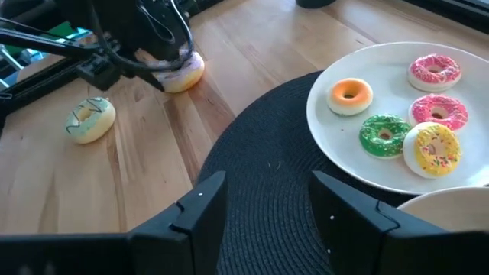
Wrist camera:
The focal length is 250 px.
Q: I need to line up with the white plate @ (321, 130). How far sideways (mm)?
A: Right 73 mm.
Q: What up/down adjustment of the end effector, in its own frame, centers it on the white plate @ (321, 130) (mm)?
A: Down 35 mm.
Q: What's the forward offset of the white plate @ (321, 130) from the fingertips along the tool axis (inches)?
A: 6.8 in.
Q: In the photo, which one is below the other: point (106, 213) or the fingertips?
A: Point (106, 213).
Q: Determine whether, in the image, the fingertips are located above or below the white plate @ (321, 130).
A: Below.
